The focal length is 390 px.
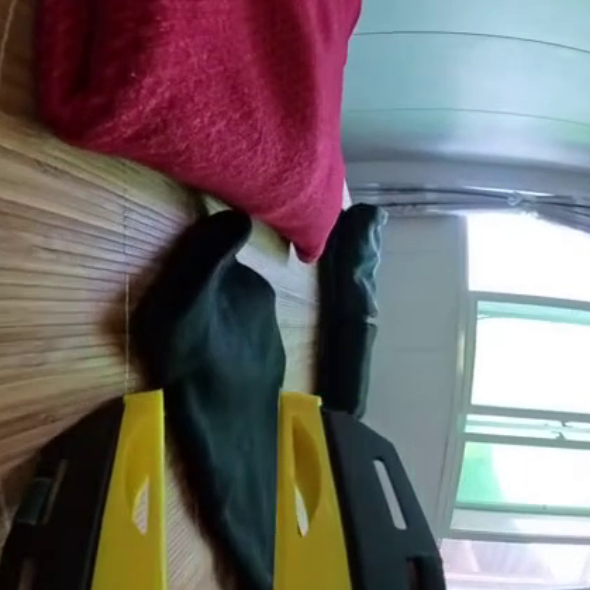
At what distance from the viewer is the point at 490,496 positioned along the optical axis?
282.0cm

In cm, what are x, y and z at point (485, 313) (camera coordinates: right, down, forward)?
(148.3, 7.4, 297.8)

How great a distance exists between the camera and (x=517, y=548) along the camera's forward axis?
267.4cm

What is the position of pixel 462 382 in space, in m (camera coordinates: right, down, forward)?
(1.317, 0.607, 2.930)

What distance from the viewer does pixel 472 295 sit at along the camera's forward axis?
301.4cm

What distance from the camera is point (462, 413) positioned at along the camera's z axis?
9.537ft

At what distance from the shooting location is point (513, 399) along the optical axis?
284.7 cm

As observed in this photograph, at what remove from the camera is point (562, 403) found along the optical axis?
2.702 meters

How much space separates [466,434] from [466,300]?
3.422 ft

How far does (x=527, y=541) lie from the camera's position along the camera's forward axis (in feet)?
8.712

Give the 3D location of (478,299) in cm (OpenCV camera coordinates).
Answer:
(142.4, -2.8, 299.7)

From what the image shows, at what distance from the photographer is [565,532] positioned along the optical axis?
255.9cm

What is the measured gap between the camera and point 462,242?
3007mm
